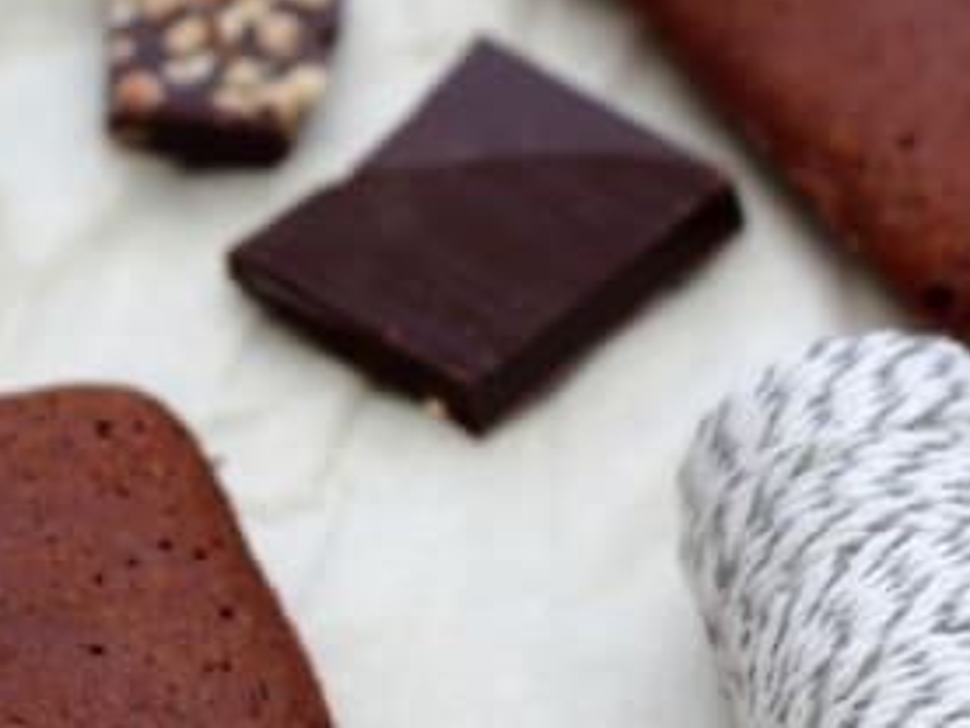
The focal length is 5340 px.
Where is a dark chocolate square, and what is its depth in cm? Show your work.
Position in the image: (488, 239)
Edges: (267, 306), (719, 173)
Apparent size = √((719 - 267)² + (306 - 173)²) = 471 px
Real size ≈ 3.9 cm
Distance = focal length × real size / apparent size = 5340 × 3.9 / 471 = 44.2 cm
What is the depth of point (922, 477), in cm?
39.9
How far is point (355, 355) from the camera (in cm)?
44.1
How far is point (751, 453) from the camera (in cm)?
40.7
